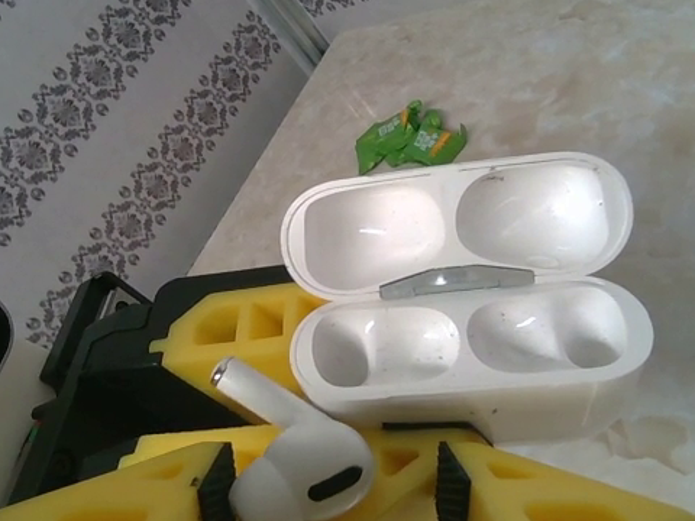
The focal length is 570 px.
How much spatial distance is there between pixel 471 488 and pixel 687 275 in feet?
1.070

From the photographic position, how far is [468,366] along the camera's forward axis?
0.093 m

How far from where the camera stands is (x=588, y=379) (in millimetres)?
87

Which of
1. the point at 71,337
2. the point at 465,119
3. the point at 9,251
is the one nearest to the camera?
the point at 71,337

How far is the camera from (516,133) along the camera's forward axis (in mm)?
488

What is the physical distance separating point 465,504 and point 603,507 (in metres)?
0.017

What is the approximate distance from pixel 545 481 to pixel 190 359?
72mm

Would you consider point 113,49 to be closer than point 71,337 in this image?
No

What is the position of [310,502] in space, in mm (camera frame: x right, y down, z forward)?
(-5, 36, 84)

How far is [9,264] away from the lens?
0.590 m

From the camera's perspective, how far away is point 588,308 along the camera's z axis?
100 mm

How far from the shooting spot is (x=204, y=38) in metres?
0.721

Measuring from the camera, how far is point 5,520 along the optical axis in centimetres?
6.5

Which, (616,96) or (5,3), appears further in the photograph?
(5,3)

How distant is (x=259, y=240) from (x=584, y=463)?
40.5cm

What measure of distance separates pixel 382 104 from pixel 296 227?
55.7cm

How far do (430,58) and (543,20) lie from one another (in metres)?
0.125

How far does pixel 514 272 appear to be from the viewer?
10.0 centimetres

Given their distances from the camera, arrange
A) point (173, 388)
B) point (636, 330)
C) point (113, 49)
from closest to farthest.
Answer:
point (636, 330)
point (173, 388)
point (113, 49)

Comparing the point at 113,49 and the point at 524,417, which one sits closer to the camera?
the point at 524,417

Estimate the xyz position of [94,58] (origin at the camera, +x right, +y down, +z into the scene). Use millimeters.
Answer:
(-285, -228, 629)

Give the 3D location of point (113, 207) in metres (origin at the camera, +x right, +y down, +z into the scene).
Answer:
(-0.277, -0.063, 0.664)

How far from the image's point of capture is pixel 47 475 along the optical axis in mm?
111
